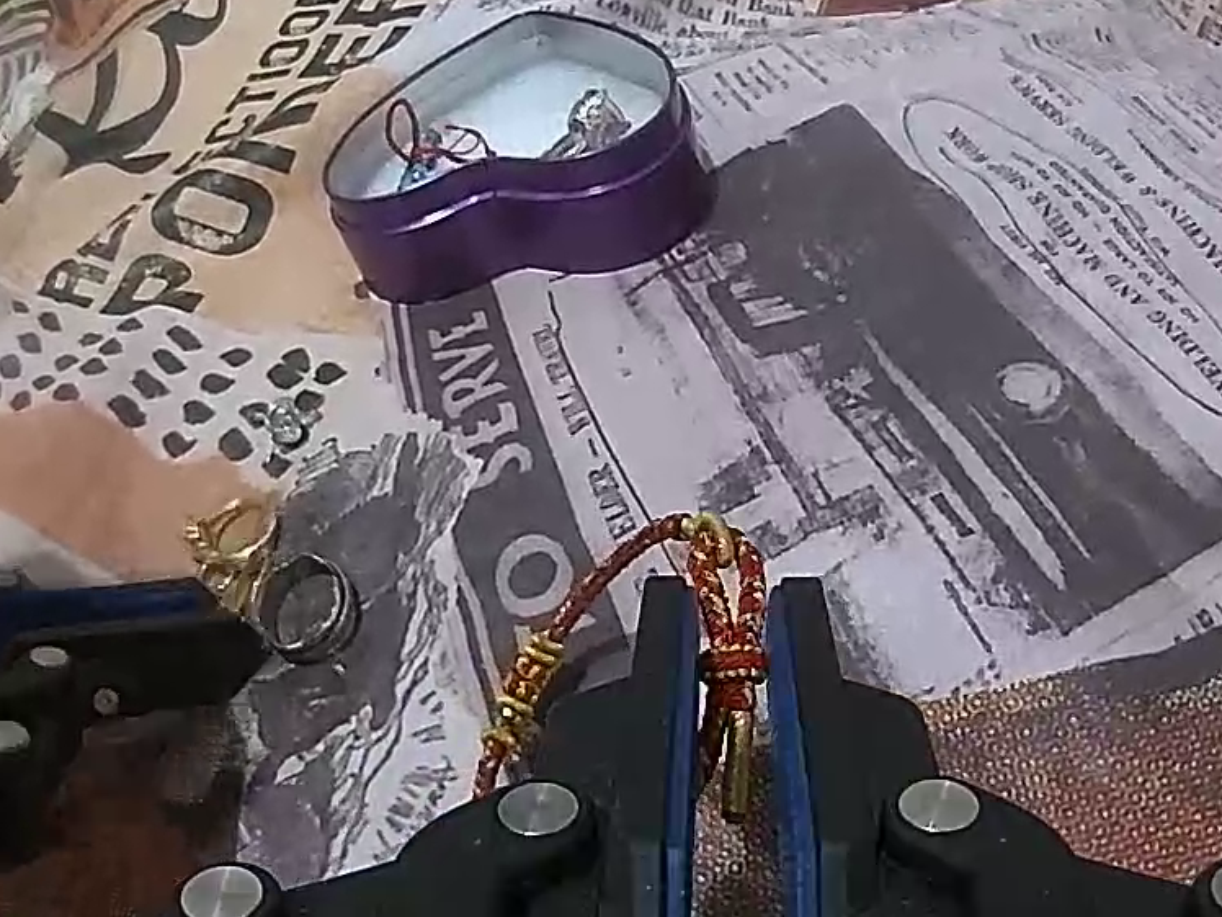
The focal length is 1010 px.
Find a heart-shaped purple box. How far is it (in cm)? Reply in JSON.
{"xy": [450, 223], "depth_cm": 25.1}
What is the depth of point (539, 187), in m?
0.246
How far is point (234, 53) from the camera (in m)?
0.372
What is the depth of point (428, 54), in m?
0.323
